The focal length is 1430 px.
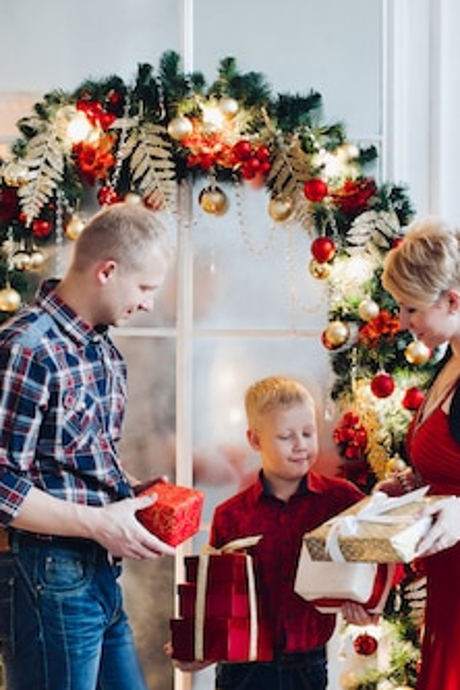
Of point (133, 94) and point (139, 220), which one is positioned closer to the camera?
point (139, 220)

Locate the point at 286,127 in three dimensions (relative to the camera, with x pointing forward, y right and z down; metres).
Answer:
(3.73, 0.15, -0.56)

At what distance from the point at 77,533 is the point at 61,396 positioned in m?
0.29

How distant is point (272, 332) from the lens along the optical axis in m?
3.91

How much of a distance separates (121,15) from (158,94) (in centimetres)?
32

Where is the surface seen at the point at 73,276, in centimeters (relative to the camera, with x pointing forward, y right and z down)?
(315, -34, -15)

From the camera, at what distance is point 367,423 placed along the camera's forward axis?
3.65 meters

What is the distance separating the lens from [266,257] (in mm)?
3915

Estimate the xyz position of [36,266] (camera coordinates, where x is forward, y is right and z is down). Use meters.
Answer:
(3.82, -0.51, -0.21)

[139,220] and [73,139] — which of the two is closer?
[139,220]

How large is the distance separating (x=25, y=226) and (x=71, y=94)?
37cm

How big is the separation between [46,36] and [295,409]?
1336mm

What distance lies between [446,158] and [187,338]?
2.76ft

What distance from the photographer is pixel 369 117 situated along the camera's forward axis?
12.7 feet

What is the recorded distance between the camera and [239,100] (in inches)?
147

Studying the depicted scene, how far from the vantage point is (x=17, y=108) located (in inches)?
154

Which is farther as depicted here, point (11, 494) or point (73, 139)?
point (73, 139)

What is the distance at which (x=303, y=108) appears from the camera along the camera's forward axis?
3742 mm

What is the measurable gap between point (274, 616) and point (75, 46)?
64.9 inches

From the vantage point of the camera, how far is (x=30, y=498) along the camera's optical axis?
296 centimetres

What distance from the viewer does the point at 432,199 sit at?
382cm
